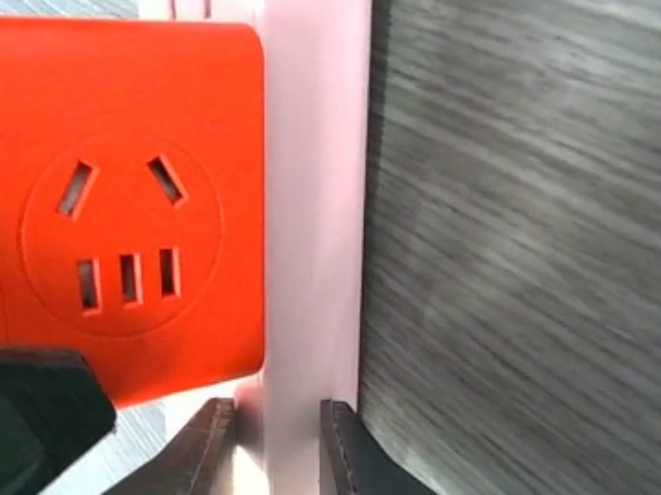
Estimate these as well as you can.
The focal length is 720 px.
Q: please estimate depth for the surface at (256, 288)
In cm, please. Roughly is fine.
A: roughly 12 centimeters
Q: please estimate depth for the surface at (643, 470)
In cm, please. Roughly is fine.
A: roughly 11 centimeters
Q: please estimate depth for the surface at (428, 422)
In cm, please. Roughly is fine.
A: roughly 14 centimeters
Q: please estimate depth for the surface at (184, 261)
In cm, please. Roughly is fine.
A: roughly 11 centimeters
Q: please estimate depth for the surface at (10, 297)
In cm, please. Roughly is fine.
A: roughly 10 centimeters
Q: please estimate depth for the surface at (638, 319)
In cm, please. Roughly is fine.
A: roughly 11 centimeters
